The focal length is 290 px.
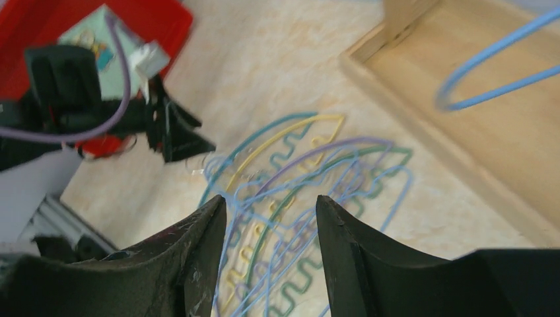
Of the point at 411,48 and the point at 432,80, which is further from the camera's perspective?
the point at 411,48

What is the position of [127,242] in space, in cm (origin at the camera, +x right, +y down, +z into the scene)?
(-32.8, 17.7, 60.9)

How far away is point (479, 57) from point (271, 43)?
0.41m

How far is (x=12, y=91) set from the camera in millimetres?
597

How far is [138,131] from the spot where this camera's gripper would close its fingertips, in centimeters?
33.9

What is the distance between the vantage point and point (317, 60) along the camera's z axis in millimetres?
595

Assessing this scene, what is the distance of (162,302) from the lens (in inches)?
2.57

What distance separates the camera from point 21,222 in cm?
72.7

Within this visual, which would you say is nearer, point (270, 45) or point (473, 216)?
point (473, 216)

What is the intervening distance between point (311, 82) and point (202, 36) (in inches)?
14.13

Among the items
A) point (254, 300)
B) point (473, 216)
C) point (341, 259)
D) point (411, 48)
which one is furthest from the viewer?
point (411, 48)

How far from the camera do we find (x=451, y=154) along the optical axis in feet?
1.32

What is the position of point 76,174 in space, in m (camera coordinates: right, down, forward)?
(-0.535, 0.037, 0.744)

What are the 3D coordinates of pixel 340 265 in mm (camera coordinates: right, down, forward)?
(20, 35, 96)

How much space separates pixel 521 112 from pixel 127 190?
769mm

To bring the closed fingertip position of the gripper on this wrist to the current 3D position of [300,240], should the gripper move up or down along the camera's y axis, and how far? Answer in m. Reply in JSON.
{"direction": "down", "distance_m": 0.115}

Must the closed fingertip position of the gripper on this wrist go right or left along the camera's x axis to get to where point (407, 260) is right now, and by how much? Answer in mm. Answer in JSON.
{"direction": "right", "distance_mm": 34}

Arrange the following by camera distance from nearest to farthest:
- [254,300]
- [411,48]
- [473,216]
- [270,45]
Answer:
[473,216] < [254,300] < [411,48] < [270,45]

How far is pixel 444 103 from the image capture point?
46.9cm

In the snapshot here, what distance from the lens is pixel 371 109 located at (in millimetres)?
516

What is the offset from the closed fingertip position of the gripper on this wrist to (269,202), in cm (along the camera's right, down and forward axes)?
(-1.5, 5.6, 37.6)

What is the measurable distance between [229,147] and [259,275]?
0.850 feet

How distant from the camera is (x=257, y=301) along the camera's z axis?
18.57 inches

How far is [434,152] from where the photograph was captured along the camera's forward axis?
443 mm

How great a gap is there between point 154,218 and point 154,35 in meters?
0.47

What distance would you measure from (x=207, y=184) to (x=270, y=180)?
139 millimetres

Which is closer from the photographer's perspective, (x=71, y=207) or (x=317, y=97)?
(x=317, y=97)
